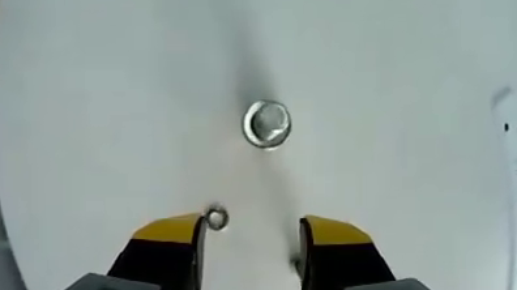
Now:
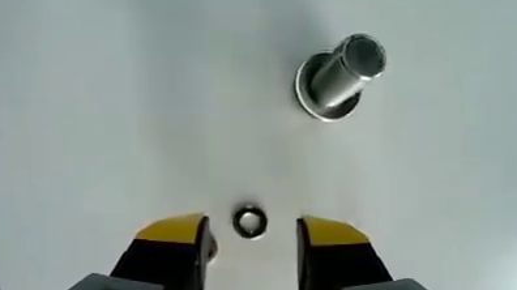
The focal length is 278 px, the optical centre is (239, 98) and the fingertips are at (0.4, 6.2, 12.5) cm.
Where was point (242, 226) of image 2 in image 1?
[210, 222]
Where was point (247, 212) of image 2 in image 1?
[214, 212]
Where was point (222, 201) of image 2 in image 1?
[200, 203]
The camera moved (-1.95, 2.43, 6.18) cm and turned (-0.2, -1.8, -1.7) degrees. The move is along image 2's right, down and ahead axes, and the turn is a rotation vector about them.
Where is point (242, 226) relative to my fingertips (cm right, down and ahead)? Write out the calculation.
Same point in image 1: (210, 222)
Lens distortion: too large to triangulate
Estimated depth ≈ 14.4 cm
Right of the camera ≈ 0.1 cm
Down from the camera ≈ 7.1 cm
From the fingertips = (right, down, depth) - fingertips = (0.1, 7.1, 14.4) - (0.4, 6.2, 12.5) = (-0.3, 0.9, 1.9) cm
Would the fingertips close on that exact spot? no
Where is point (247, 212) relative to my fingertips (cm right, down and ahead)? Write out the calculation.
Same point in image 1: (214, 212)
Lens distortion: too large to triangulate
Estimated depth ≈ 14.4 cm
Right of the camera ≈ 0.4 cm
Down from the camera ≈ 6.2 cm
From the fingertips = (right, down, depth) - fingertips = (0.4, 6.2, 14.4) - (0.4, 6.2, 12.5) = (0.0, 0.0, 1.9) cm
Would the fingertips close on that exact spot? no
